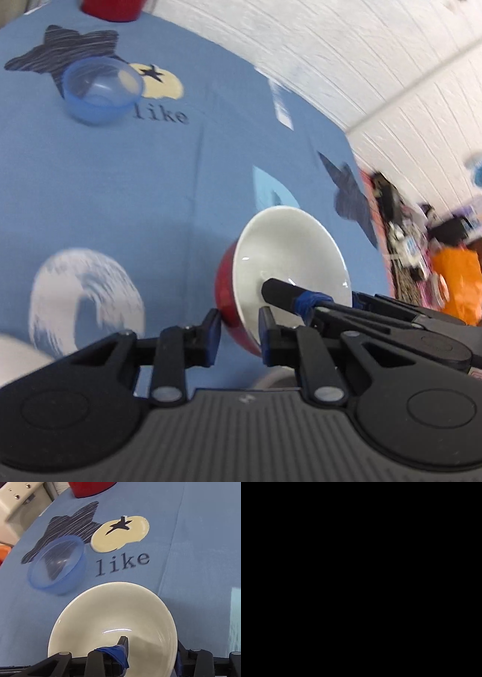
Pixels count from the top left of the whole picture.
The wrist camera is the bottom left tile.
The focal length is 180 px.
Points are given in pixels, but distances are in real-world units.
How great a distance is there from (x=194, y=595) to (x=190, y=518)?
15.7 cm

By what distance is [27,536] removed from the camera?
0.460m

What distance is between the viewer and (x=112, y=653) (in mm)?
105

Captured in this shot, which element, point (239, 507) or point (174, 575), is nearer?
point (174, 575)

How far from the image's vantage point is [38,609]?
284 millimetres

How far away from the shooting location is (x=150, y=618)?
13.8cm

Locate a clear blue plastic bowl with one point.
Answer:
[57,565]

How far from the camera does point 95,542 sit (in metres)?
0.333

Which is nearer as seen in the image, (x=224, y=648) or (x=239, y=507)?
(x=224, y=648)

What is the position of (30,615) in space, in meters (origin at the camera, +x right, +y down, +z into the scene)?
(-0.150, 0.056, 0.281)

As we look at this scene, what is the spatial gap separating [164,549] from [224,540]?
0.311 feet

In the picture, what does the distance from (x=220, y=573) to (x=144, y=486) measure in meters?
0.310

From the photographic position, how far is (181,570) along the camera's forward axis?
0.241 m

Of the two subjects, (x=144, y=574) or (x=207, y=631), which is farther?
(x=144, y=574)

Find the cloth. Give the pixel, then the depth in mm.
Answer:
(226,532), 258 mm

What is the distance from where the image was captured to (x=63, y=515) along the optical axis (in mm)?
449

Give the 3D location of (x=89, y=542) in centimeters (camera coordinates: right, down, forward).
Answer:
(-5.8, -6.9, 34.0)

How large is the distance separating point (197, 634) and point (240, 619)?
54 mm

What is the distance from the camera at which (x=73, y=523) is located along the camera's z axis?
408 mm
